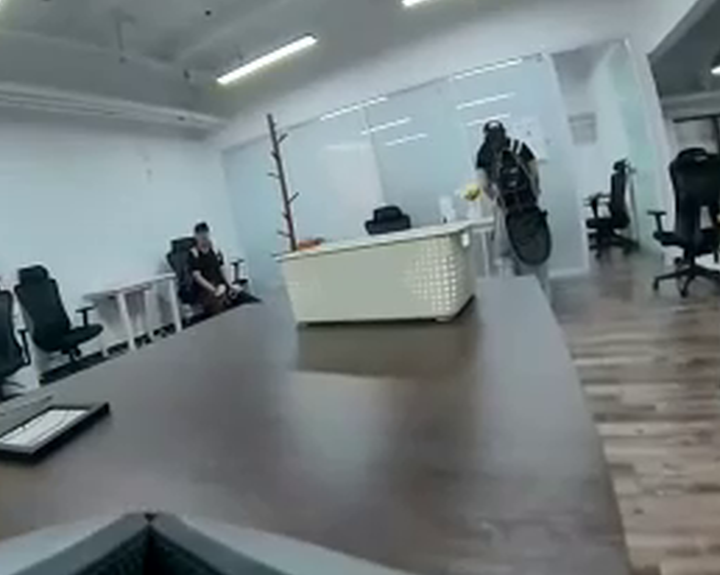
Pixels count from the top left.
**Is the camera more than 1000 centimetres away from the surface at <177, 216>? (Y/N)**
N

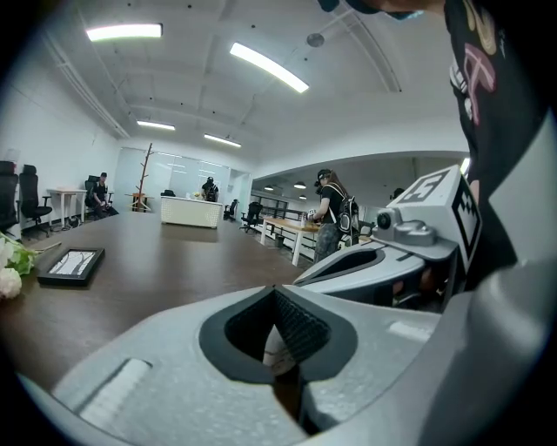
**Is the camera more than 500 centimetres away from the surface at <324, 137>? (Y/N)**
N

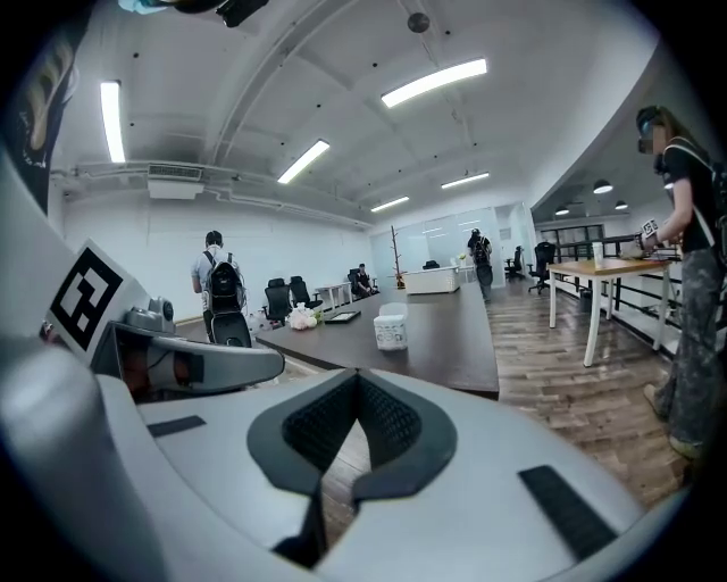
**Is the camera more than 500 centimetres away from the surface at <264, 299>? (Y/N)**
N

